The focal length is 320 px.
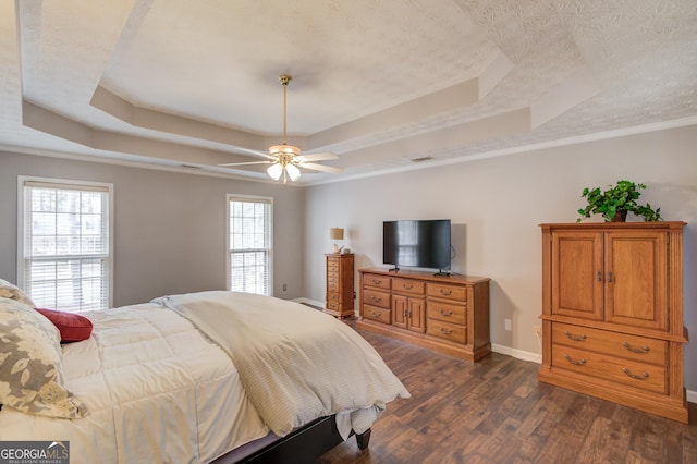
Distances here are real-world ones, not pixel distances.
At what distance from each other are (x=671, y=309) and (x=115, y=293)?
5.96 metres

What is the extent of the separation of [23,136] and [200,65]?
2.28 m

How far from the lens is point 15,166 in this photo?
3.71m

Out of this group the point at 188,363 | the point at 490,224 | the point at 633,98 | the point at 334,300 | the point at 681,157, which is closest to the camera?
the point at 188,363

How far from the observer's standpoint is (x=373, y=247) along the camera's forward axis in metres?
5.40

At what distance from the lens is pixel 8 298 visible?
1.85m

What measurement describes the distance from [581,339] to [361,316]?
2.79 meters

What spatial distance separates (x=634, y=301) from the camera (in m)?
2.73

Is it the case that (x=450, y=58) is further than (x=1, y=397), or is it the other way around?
(x=450, y=58)

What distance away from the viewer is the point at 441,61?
2.54 meters

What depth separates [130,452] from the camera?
1.33 metres

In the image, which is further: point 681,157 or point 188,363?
point 681,157

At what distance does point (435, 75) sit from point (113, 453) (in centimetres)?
317

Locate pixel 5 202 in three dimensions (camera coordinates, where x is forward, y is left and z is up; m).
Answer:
(3.64, 3.86, 0.34)

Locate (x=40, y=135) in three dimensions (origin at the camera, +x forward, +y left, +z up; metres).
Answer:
(3.27, 3.11, 0.98)

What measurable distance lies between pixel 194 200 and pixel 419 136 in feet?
11.6

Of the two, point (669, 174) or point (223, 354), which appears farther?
point (669, 174)

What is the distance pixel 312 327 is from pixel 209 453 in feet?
2.89

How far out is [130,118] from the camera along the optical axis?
11.3 feet

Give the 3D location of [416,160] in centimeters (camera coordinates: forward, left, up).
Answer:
(442, -93, 98)

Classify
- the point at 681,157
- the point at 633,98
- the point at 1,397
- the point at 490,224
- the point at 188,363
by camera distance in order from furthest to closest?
1. the point at 490,224
2. the point at 681,157
3. the point at 633,98
4. the point at 188,363
5. the point at 1,397

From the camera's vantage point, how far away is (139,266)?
14.9 feet

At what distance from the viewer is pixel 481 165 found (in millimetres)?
4086
